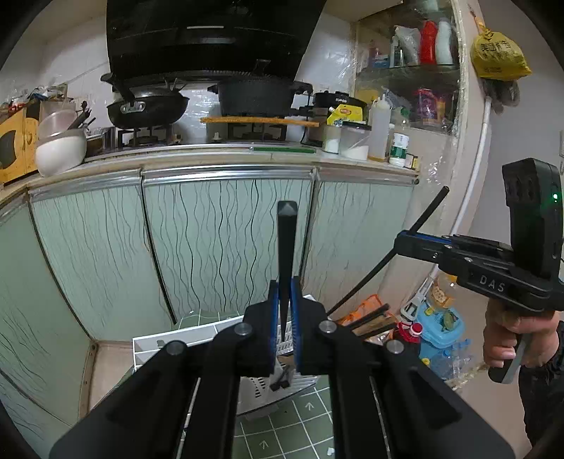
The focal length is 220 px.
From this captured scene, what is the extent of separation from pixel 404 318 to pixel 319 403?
0.652 metres

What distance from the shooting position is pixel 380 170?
614 millimetres

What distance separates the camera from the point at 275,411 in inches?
10.74

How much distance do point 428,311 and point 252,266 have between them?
75.8 centimetres

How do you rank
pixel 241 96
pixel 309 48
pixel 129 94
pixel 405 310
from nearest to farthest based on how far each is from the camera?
pixel 129 94, pixel 241 96, pixel 405 310, pixel 309 48

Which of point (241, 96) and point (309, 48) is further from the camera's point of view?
point (309, 48)

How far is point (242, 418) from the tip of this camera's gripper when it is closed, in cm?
27.0

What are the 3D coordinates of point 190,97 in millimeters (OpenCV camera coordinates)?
(-431, -649, 814)

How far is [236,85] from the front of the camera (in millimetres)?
597

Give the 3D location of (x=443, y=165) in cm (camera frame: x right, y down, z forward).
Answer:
(54.4, -23.1, 55.3)

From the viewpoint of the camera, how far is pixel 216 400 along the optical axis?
0.145 feet

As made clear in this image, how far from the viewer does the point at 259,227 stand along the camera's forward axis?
0.590 metres

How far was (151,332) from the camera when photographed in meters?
0.650

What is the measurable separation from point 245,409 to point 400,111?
3.091 feet

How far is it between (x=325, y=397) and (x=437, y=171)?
2.414ft

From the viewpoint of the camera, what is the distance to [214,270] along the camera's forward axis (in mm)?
611

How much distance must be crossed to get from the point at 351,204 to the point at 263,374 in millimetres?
623

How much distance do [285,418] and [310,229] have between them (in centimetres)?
49.0

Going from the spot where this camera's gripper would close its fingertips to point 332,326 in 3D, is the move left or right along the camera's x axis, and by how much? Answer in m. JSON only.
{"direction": "right", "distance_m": 0.020}

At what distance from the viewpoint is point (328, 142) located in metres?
0.684

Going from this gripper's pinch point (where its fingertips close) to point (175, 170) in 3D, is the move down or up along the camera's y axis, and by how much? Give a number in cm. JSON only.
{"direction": "up", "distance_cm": 18.5}

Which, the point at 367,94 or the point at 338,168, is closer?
the point at 338,168

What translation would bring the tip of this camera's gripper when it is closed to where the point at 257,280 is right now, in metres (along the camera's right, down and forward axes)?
(-0.075, 0.110, 0.544)

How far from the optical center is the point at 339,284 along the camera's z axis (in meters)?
0.787

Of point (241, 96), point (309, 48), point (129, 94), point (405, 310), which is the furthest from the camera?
point (309, 48)

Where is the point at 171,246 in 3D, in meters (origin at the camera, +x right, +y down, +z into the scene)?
(-0.298, 0.032, 0.534)
